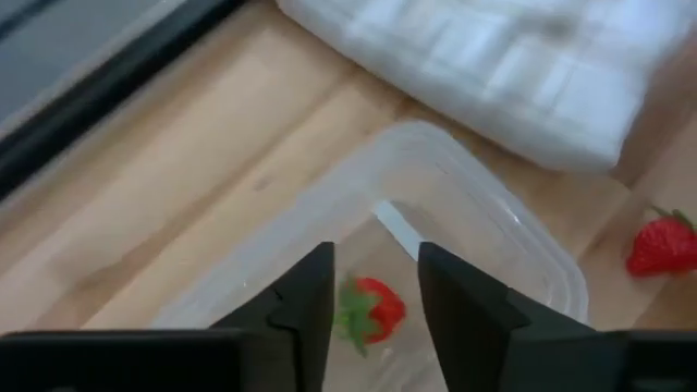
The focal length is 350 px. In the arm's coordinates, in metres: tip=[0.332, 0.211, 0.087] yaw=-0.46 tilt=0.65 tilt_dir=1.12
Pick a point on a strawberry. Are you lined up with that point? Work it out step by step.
Strawberry: at (370, 310)
Spot straight below the gripper: (372, 279)
Error right in the picture ≈ -0.001 m
Error up in the picture ≈ -0.015 m
Picture right, in the arm's axes = (cos(yaw), sin(yaw)) = (cos(-0.46), sin(-0.46)) = (0.896, -0.444)
Picture up, in the arm's axes = (-sin(yaw), cos(yaw)) = (0.444, 0.896)
Move = error right · picture right + error up · picture up = -0.001 · (0.896, -0.444) + (-0.015) · (0.444, 0.896) = (-0.008, -0.013) m
New position = tip + move = (0.332, 0.211) + (-0.008, -0.013) = (0.324, 0.198) m
Distance to move = √((-0.008)² + (-0.013)²) = 0.015 m
Lined up (within 0.02 m)? 0.015 < 0.02, so yes
